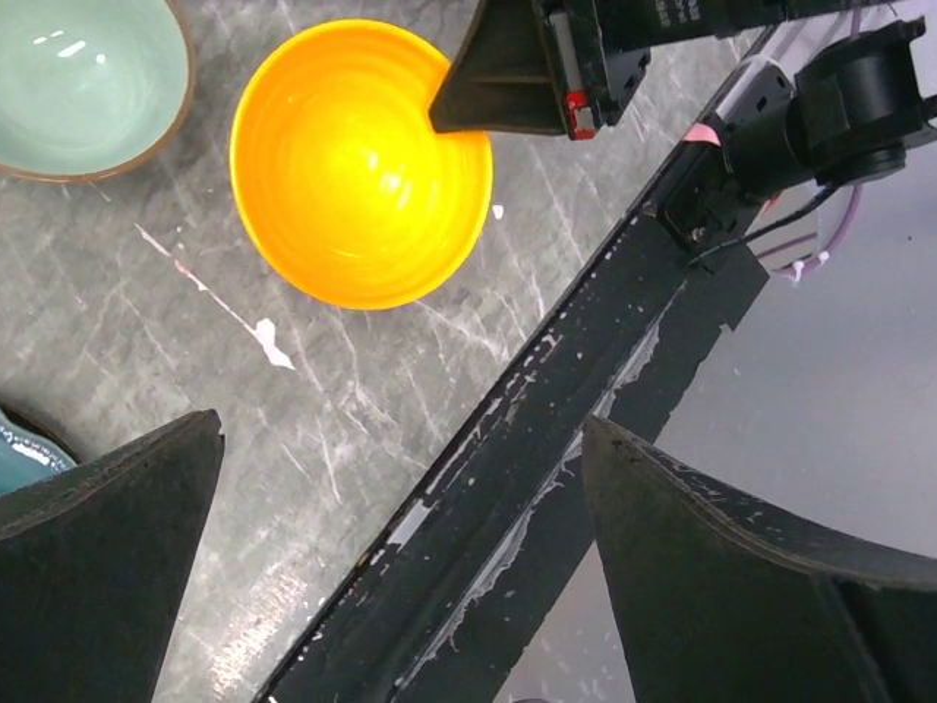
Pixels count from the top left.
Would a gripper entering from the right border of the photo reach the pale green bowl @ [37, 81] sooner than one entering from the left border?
No.

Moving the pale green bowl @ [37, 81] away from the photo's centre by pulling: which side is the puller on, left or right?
Left.

